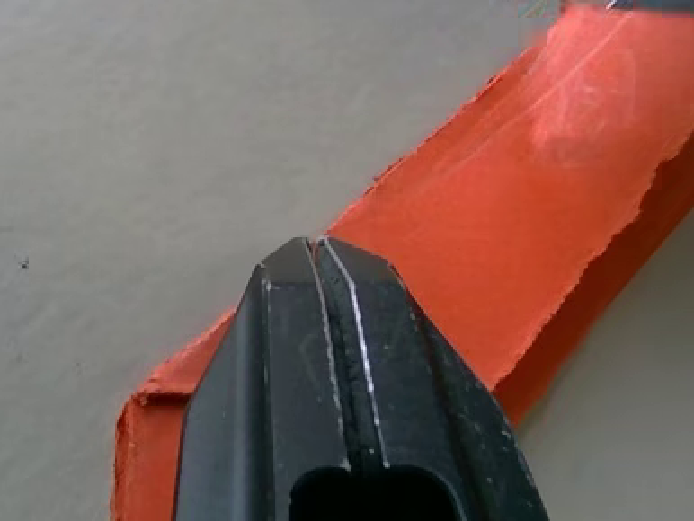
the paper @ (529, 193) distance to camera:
12 centimetres
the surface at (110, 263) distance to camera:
10 centimetres
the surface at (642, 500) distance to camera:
10 centimetres
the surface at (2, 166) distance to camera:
10 centimetres
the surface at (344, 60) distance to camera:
13 centimetres
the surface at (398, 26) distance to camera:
13 centimetres
